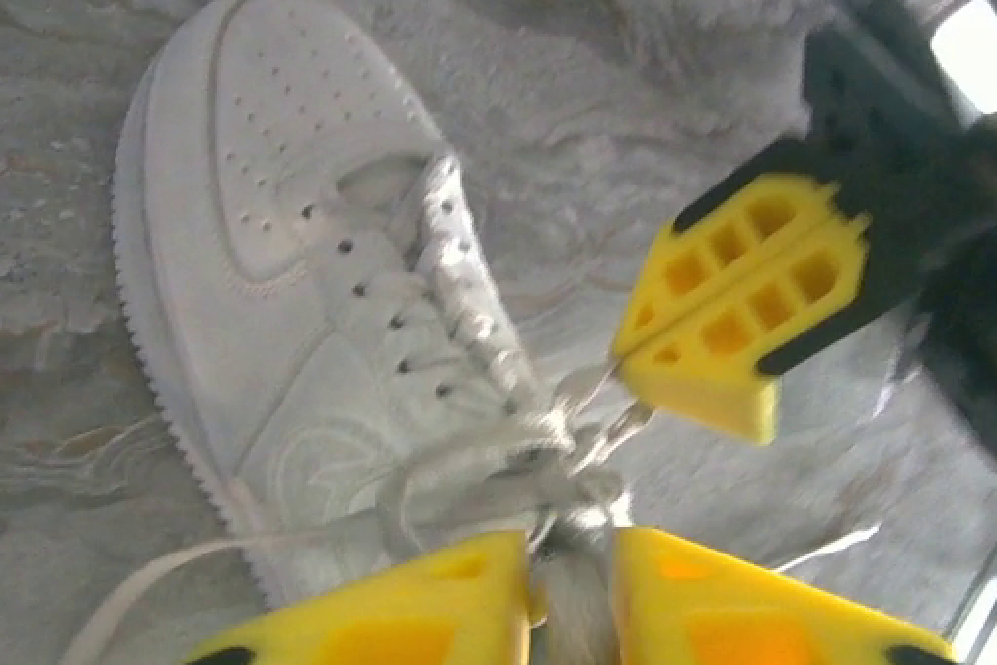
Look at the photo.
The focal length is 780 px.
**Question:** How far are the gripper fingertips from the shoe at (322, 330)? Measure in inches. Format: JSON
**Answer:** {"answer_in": 5}

